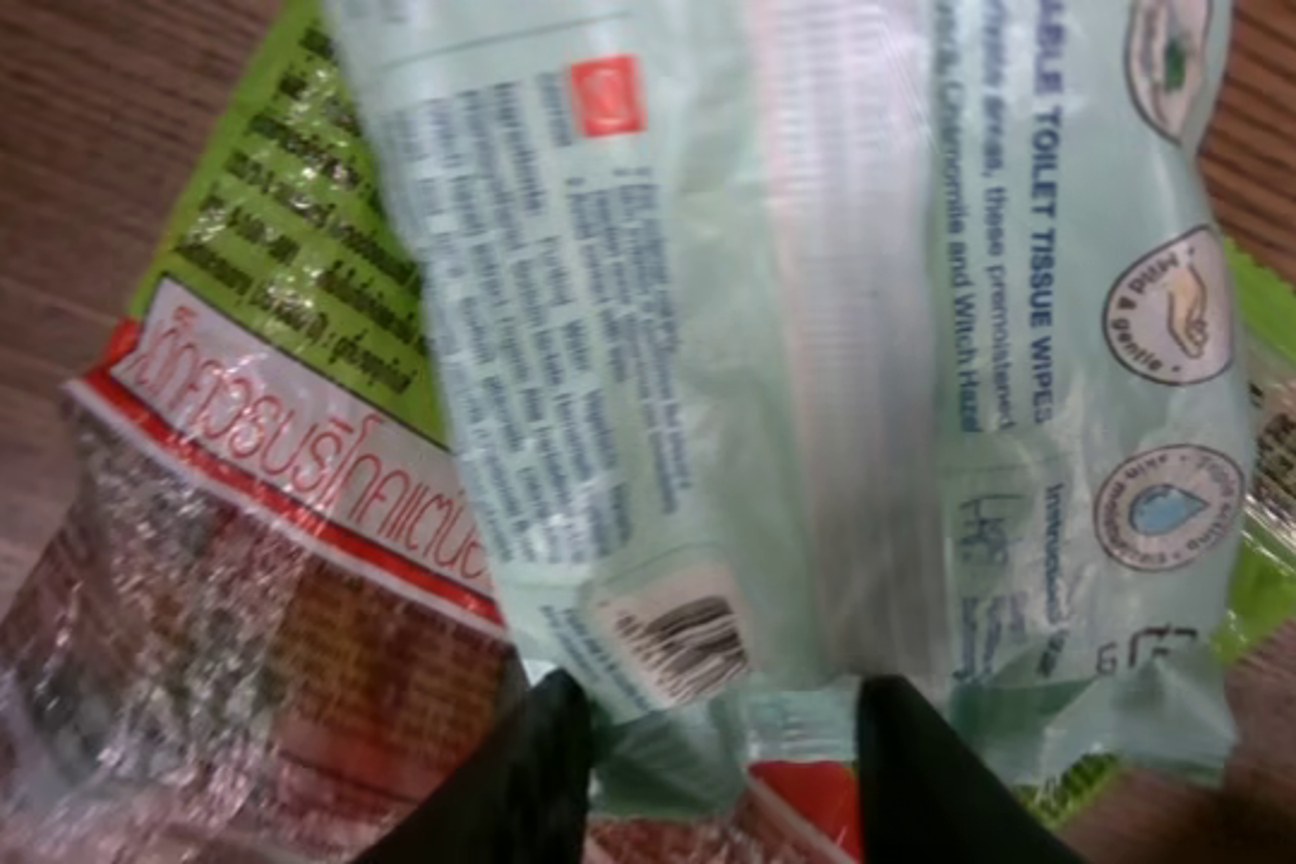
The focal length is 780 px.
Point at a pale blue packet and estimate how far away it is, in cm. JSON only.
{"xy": [807, 229], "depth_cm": 6.7}
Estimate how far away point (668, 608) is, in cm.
8.1
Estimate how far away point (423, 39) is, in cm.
6.3
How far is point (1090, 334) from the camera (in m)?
0.070
